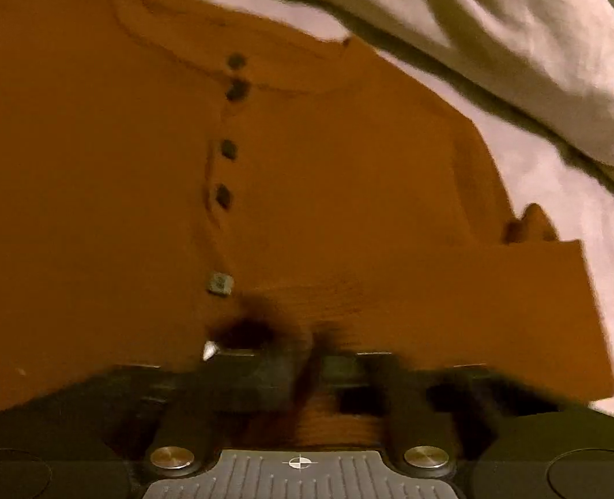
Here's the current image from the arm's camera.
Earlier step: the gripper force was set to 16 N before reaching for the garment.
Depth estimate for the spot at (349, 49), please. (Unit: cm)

29.0 cm or so.

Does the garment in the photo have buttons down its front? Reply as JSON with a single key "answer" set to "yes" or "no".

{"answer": "yes"}

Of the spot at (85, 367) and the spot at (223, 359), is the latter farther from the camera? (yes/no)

No.

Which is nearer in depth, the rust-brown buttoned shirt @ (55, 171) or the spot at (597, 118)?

The rust-brown buttoned shirt @ (55, 171) is nearer.

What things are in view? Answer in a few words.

A brown buttoned shirt, pale bedding, and a dark gripper.

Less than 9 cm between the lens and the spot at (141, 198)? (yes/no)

No.

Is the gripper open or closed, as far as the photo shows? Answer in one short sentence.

The gripper's fingers are too blurred to tell for sure whether it is open or closed.

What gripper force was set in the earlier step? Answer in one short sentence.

The gripper force was set to 16 N.

